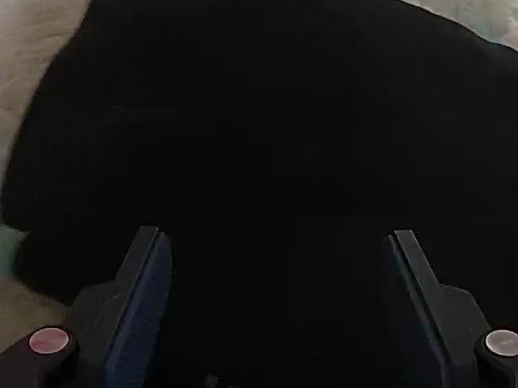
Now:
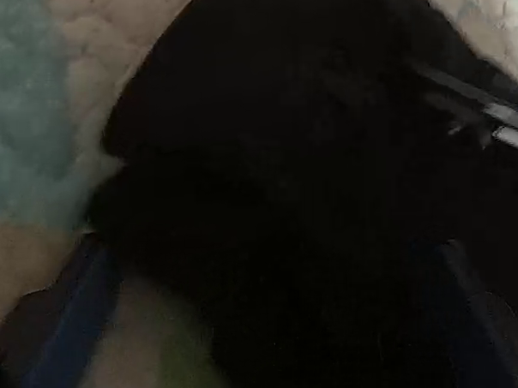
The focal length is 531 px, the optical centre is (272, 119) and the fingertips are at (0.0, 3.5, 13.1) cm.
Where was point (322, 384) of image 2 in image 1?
[212, 359]
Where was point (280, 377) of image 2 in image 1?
[177, 358]
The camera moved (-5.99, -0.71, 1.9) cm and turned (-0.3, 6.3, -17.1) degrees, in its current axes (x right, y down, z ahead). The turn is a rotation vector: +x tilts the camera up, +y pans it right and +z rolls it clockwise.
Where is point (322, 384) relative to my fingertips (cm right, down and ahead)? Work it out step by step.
Same point in image 1: (212, 359)
Lens distortion: noticeable, but triangulation still works here
Corrected for the turn = (212, 359) rotated by (0.3, -6.3, 17.1) degrees = (83, 324)
Disparity in x = 83 − 322 = -239 px
Pixels from centre = 83 − 272 = -189 px
Depth = (focal length × move right − pixels from centre × move ahead) ÷ disparity = (531 × (-5.99) − (-189) × 1.9) ÷ (-239) = (-3180.69 − (-359.1)) ÷ (-239) = -2821.59 ÷ (-239) = 11.8 cm
Right of the camera ≈ 1.2 cm
Down from the camera ≈ 6.5 cm
From the fingertips = (right, down, depth) − fingertips = (1.2, 6.5, 11.8) − (0.0, 3.5, 13.1) = (1.2, 3.0, -1.3) cm
Between the fingers? no
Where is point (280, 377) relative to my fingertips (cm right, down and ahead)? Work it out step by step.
Same point in image 1: (177, 358)
Lens distortion: too large to triangulate
Depth by eye ≈ 11.1 cm
Right of the camera ≈ 0.2 cm
Down from the camera ≈ 5.9 cm
From the fingertips = (right, down, depth) − fingertips = (0.2, 5.9, 11.1) − (0.0, 3.5, 13.1) = (0.2, 2.4, -2.0) cm
Between the fingers? no
